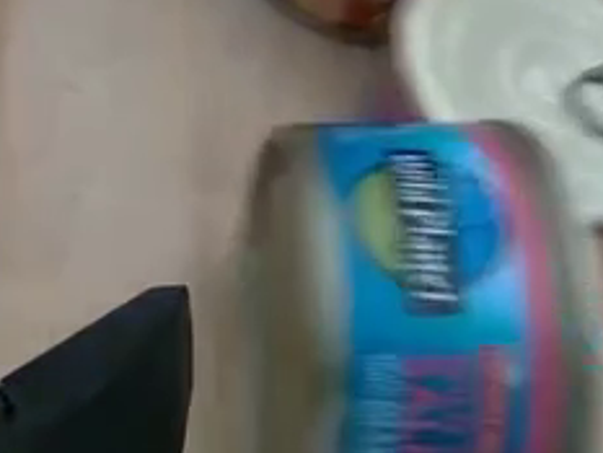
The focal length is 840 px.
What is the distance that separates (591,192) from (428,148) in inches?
2.93

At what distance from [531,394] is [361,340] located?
2.6cm

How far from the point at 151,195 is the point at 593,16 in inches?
4.99

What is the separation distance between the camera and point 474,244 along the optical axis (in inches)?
4.90

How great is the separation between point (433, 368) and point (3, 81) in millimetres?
141

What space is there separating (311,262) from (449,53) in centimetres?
9.7

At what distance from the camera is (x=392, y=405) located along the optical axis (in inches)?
4.63

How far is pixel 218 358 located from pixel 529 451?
8.9 centimetres

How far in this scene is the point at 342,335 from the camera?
0.387 ft

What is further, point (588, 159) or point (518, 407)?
point (588, 159)

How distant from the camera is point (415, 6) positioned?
20.5 cm

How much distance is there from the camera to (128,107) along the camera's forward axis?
0.216m

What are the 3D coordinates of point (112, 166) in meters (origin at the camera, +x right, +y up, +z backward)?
(-0.046, 0.015, -0.207)

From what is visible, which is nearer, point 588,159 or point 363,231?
point 363,231

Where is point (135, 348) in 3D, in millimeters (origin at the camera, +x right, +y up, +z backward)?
(-16, -12, -85)

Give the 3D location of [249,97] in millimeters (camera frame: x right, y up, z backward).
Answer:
(-14, 36, -229)

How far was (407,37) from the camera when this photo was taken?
19.9 cm

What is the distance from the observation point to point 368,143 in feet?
0.438

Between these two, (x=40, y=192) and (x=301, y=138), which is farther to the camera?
(x=40, y=192)

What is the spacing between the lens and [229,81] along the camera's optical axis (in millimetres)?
229

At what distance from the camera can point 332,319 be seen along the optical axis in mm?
119
